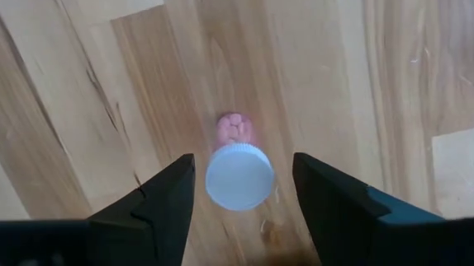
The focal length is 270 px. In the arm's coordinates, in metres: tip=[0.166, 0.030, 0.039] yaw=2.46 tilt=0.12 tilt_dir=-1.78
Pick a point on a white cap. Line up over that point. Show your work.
White cap: pixel (239, 174)
Spot straight below the gripper: (249, 163)
Offset right in the image ~ -0.004 m
Offset up in the image ~ 0.000 m
Image right, in the arm's axes = (cos(yaw), sin(yaw)) = (cos(2.46), sin(2.46)) = (-0.777, 0.630)
Image up, in the arm's axes = (-sin(yaw), cos(yaw)) = (-0.630, -0.777)
Move = offset right * image right + offset up * image up = -0.004 * (-0.777, 0.630) + 0.000 * (-0.630, -0.777) = (0.003, -0.003) m
Target = tip + move = (0.166, 0.030) + (0.003, -0.003) = (0.169, 0.027) m
Length of the move = sqrt(0.003**2 + (-0.003)**2) = 0.004 m
Lined up to begin with (within 0.02 m)? 0.004 < 0.02, so yes
